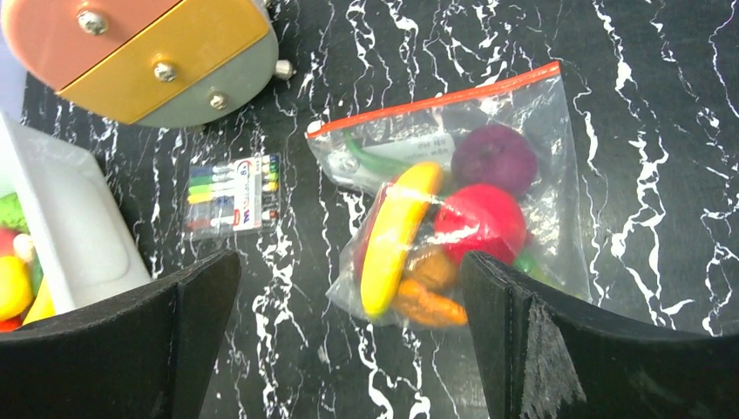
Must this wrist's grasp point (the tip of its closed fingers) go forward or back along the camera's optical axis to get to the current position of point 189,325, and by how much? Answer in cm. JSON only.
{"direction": "back", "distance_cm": 4.3}

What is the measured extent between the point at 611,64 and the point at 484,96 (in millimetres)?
118

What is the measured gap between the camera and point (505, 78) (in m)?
0.394

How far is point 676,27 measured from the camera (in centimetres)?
34.3

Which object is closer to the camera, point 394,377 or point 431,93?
point 394,377

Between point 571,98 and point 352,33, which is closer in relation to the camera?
point 571,98

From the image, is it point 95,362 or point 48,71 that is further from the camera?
point 48,71

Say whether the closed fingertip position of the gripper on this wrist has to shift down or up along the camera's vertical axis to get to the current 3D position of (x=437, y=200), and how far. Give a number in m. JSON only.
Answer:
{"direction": "up", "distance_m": 0.028}

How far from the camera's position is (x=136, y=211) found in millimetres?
567

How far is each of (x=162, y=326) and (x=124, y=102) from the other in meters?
0.428

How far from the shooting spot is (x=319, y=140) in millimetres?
439

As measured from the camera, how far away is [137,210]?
567mm

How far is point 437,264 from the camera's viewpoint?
0.320 metres

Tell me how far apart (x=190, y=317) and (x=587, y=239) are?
34.2 centimetres

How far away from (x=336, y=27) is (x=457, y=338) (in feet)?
1.318

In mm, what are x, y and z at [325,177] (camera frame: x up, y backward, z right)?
(43, -455, -53)

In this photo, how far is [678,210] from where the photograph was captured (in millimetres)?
320

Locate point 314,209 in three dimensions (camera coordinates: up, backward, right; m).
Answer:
(0.004, -0.453, -0.067)

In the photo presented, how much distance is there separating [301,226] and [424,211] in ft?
0.619

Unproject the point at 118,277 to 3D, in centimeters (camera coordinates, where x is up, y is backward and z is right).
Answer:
(-8.0, -46.8, -31.4)

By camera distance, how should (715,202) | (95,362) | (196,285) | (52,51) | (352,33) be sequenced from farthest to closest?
1. (352,33)
2. (52,51)
3. (715,202)
4. (196,285)
5. (95,362)

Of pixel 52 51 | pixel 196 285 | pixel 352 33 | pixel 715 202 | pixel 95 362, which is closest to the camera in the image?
pixel 95 362

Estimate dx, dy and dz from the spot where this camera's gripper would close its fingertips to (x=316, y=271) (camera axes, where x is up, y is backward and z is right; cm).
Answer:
(-5.0, -28.8, -5.3)

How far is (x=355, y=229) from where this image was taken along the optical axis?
428mm

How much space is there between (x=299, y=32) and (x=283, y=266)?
31.3 cm

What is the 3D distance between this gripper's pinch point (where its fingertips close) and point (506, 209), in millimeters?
187

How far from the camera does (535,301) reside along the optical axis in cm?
8.8
